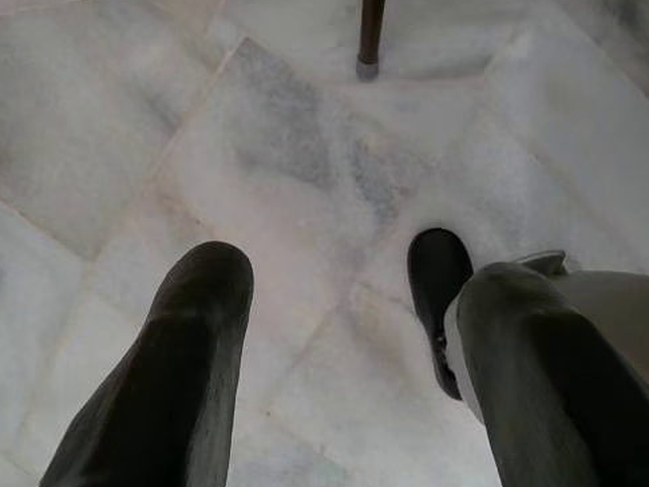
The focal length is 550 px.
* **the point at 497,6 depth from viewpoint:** 61.1 centimetres
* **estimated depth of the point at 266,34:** 63.1 centimetres
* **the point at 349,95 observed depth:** 62.8 centimetres
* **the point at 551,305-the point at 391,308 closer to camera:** the point at 551,305
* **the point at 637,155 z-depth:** 60.7 centimetres
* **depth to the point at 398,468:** 64.6 centimetres
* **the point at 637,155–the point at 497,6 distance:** 22.7 centimetres
